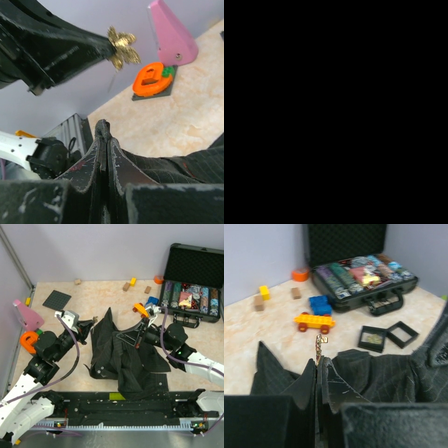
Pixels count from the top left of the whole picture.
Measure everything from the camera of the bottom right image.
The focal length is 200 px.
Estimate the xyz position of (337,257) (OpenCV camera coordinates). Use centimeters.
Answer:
(0.5, -29.3, 75.3)

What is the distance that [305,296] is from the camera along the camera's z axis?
0.696 meters

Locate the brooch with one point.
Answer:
[318, 349]

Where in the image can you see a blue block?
[320, 302]

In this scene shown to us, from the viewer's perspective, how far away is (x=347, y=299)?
2.013 feet

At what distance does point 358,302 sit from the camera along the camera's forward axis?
2.112ft

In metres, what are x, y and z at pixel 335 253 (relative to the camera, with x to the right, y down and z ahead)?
(-0.004, -0.302, 0.740)

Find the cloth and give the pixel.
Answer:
(381, 373)

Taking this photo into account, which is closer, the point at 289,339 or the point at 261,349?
the point at 261,349

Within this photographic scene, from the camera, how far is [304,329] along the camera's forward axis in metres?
0.574

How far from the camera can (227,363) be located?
0.488 meters

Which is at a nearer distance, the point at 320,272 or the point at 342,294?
the point at 342,294

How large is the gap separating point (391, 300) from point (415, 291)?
14.3 centimetres

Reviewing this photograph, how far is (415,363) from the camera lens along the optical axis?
0.589ft

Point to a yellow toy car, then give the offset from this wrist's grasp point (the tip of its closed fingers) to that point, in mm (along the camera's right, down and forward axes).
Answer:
(314, 321), offset (-50, -60, 425)

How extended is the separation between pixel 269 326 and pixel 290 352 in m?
0.120

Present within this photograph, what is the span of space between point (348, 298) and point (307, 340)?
18.0 centimetres

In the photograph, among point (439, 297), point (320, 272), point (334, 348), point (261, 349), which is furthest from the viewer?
point (439, 297)

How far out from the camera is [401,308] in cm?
69.1

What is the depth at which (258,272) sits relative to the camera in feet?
2.139

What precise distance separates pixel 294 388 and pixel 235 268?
0.620 meters
